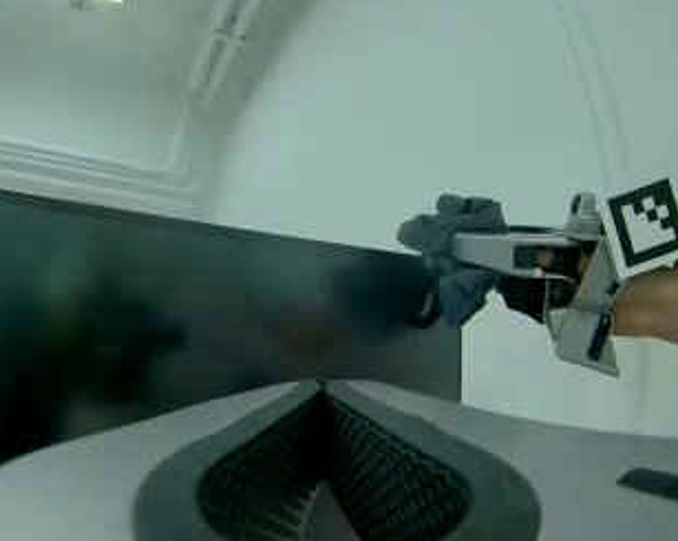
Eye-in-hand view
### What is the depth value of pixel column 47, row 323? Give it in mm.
Approximately 138 millimeters

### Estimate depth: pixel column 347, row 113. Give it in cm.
Approximately 113.7 centimeters

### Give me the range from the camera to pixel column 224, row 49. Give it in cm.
Approximately 205.5 centimeters

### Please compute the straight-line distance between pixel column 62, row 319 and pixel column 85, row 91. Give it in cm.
Approximately 350.9 centimeters

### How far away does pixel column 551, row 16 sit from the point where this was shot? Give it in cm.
Approximately 47.5 centimeters

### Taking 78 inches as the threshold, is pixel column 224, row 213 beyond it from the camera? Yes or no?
Yes

